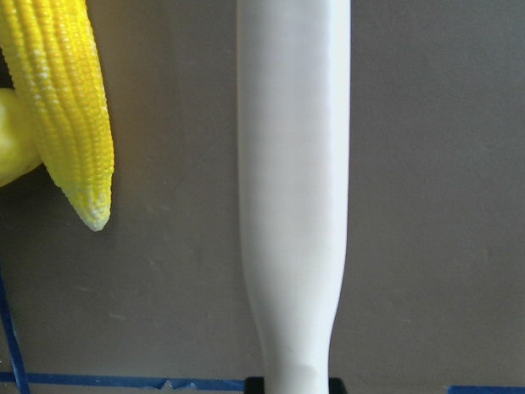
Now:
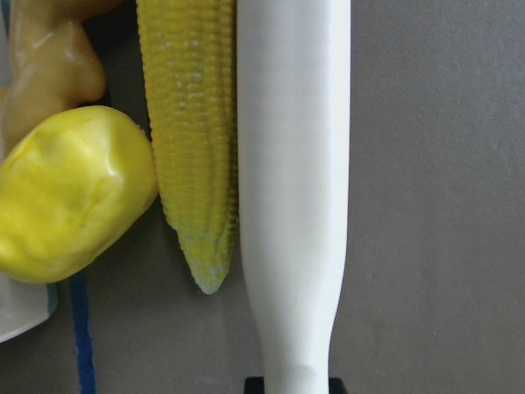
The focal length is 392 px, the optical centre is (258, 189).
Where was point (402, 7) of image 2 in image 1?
[191, 2]
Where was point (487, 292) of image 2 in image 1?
hidden
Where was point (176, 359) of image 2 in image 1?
[58, 273]
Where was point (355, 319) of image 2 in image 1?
[180, 243]
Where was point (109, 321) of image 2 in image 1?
[8, 245]
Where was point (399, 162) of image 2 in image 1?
[201, 125]
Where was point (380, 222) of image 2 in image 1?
[191, 170]
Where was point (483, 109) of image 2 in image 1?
hidden
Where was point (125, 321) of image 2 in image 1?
[19, 245]
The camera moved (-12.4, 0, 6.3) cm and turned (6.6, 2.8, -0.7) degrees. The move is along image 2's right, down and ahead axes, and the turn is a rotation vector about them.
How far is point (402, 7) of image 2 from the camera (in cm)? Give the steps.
Match in image 1: (191, 2)
Lens distortion: small
Corrected for the turn = (191, 2) rotated by (-6.6, -2.8, 0.7) degrees = (177, 52)
Disparity in x = 177 - 402 = -225 px
Pixels from centre = 177 - 258 = -81 px
Depth = (focal length * move right - pixels from centre * move ahead) / disparity = (392 * (-12.4) - (-81) * 6.3) / (-225) = (-4860.8 - (-510.3)) / (-225) = -4350.5 / (-225) = 19.3 cm
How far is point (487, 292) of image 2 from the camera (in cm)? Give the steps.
Match in image 1: hidden, so can't triangulate
Depth by eye: about 20.6 cm
